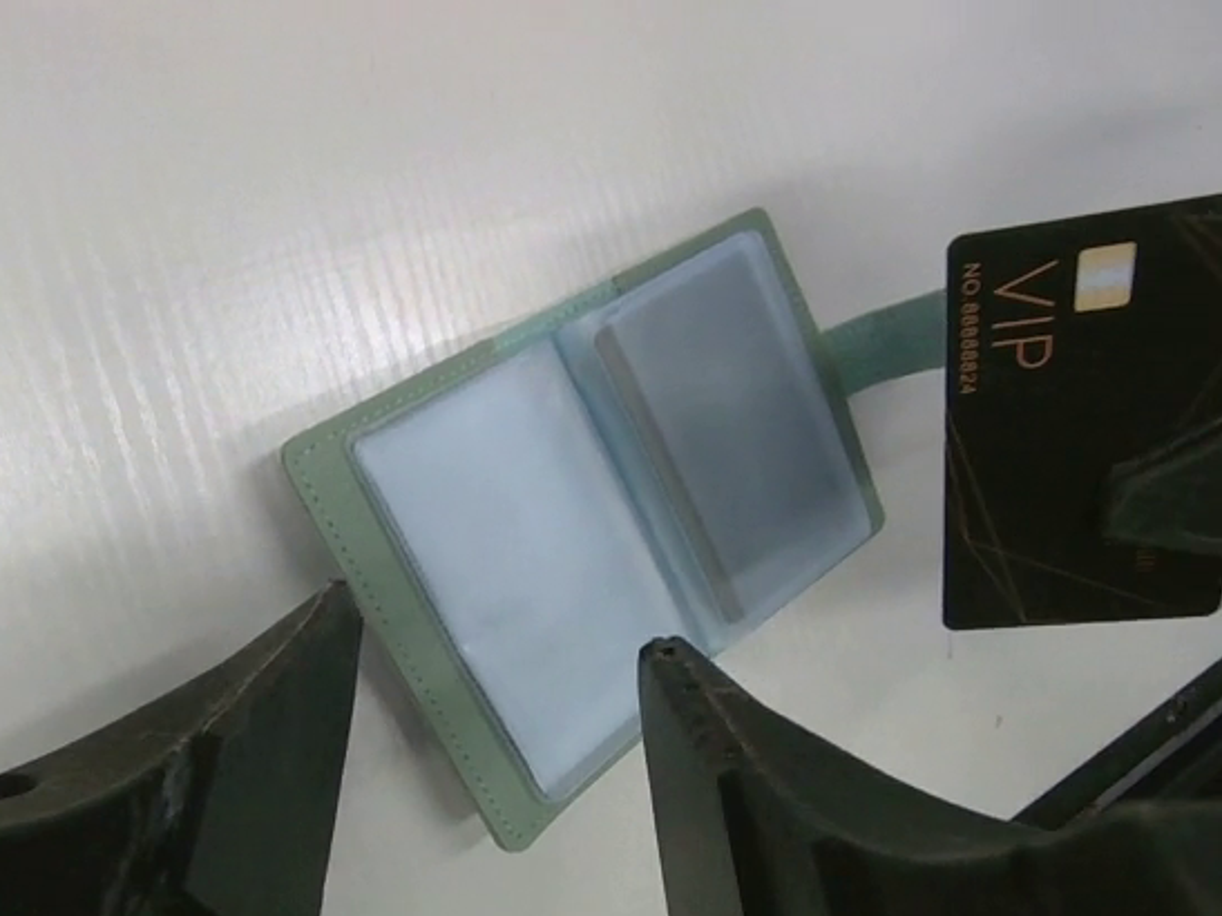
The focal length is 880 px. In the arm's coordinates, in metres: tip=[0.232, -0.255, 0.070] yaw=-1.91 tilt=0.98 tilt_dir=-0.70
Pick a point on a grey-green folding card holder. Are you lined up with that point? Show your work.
Grey-green folding card holder: at (631, 470)
Where the gripper would land, going straight down: (411, 638)
Error right in the image ≈ 0.060 m
Error up in the image ≈ 0.039 m
Image right, in the arm's axes = (cos(yaw), sin(yaw)) = (cos(-1.91), sin(-1.91)) = (-0.333, -0.943)
Image up, in the arm's axes = (-sin(yaw), cos(yaw)) = (0.943, -0.333)
Move = error right × image right + error up × image up = 0.060 × (-0.333, -0.943) + 0.039 × (0.943, -0.333) = (0.017, -0.070) m
Target = tip + move = (0.232, -0.255) + (0.017, -0.070) = (0.249, -0.325) m
Distance to move = √(0.017² + (-0.070)²) = 0.072 m
Lined up (within 0.02 m)? 0.072 ≥ 0.02, so no
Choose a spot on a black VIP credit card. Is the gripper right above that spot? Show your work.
Black VIP credit card: at (1093, 325)
Where the gripper would land, going straight down: (411, 638)
Error right in the image ≈ 0.099 m
Error up in the image ≈ 0.058 m
Image right, in the arm's axes = (cos(yaw), sin(yaw)) = (cos(-1.91), sin(-1.91)) = (-0.333, -0.943)
Image up, in the arm's axes = (-sin(yaw), cos(yaw)) = (0.943, -0.333)
Move = error right × image right + error up × image up = 0.099 × (-0.333, -0.943) + 0.058 × (0.943, -0.333) = (0.022, -0.113) m
Target = tip + move = (0.232, -0.255) + (0.022, -0.113) = (0.254, -0.368) m
Distance to move = √(0.022² + (-0.113)²) = 0.115 m
Lined up (within 0.02 m)? 0.115 ≥ 0.02, so no
